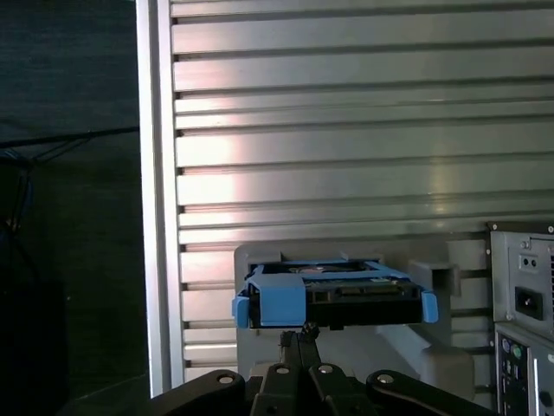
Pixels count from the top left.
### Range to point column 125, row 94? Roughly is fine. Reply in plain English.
It's roughly 119 cm from the lens.

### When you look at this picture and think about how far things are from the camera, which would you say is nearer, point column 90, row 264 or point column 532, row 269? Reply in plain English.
Point column 532, row 269, I think.

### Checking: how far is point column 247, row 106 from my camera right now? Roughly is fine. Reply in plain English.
Its depth is about 36 cm.

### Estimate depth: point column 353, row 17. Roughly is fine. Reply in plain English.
36 cm or so.

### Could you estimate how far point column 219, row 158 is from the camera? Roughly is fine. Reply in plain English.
I'd say 36 cm.

